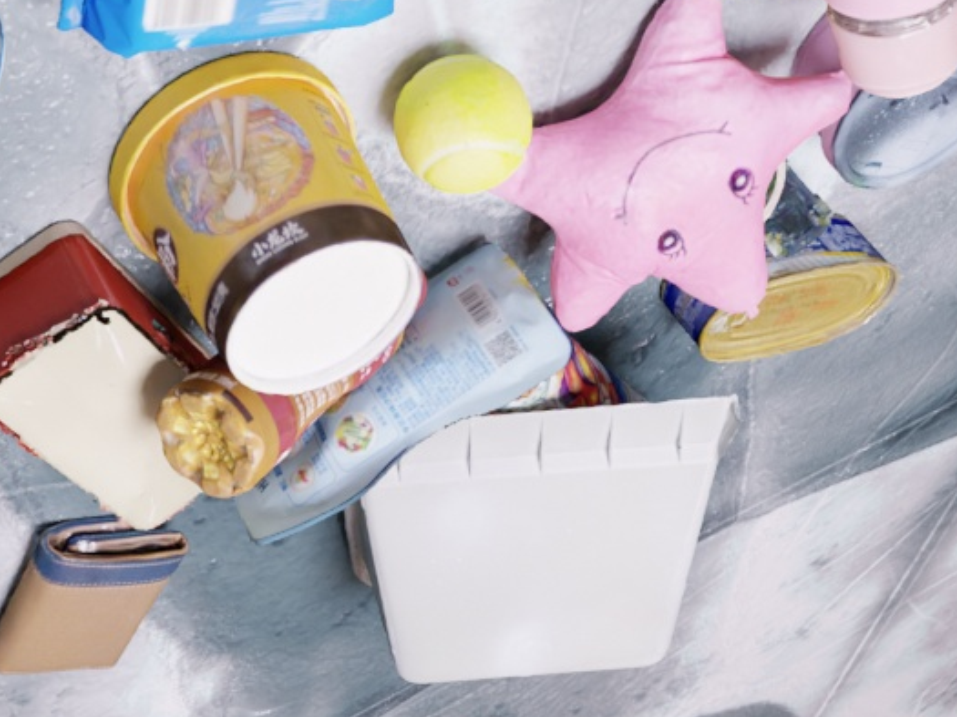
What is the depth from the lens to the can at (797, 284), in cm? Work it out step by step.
Edges: (692, 338), (884, 258)
Physical size across the line of sight ≈ 12.7 cm
Size in the image = √((884 - 692)² + (338 - 258)²) = 208 px
Focal length ≈ 1670 px
Distance from the camera = focal length · physical size / size in the image = 1670 · 12.7 / 208 = 102.0 cm
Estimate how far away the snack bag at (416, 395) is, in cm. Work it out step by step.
Edges: (235, 503), (545, 302)
Physical size across the line of sight ≈ 19.3 cm
Size in the image = √((545 - 235)² + (503 - 302)²) = 369 px
Distance from the camera = focal length · physical size / size in the image = 1670 · 19.3 / 369 = 87.3 cm
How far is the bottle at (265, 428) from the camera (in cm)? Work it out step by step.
Edges: (156, 421), (422, 295)
Physical size across the line of sight ≈ 14.3 cm
Size in the image = √((422 - 156)² + (421 - 295)²) = 294 px
Distance from the camera = focal length · physical size / size in the image = 1670 · 14.3 / 294 = 81.2 cm
